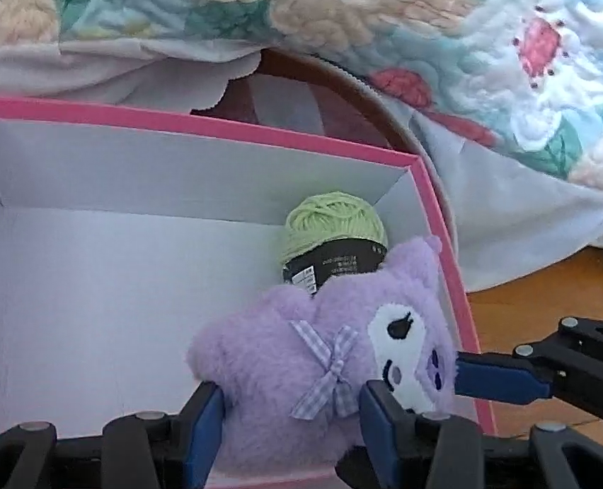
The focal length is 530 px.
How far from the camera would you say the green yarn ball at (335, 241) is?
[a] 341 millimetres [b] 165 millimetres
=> [a] 341 millimetres
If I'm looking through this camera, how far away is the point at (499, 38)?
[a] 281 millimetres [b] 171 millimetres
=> [a] 281 millimetres
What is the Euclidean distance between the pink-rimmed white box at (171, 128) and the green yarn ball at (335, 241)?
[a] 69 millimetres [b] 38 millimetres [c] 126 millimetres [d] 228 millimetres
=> [c] 126 millimetres
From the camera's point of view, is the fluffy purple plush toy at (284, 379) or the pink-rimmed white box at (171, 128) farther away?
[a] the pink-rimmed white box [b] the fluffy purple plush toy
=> [a] the pink-rimmed white box
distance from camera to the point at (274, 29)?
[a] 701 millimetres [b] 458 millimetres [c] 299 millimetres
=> [c] 299 millimetres
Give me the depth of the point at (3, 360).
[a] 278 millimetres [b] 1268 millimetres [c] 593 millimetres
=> [a] 278 millimetres
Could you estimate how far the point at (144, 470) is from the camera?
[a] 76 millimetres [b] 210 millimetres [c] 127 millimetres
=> [a] 76 millimetres
